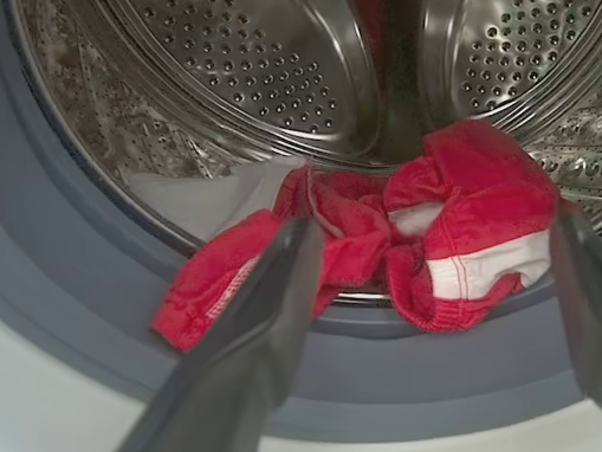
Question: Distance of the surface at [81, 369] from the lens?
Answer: about 25.2 cm

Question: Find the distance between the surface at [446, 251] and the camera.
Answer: about 28.6 cm

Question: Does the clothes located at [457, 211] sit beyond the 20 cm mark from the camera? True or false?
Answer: true

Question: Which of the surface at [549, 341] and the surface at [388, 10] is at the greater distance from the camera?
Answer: the surface at [388, 10]

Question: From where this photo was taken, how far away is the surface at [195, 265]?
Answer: about 27.3 cm

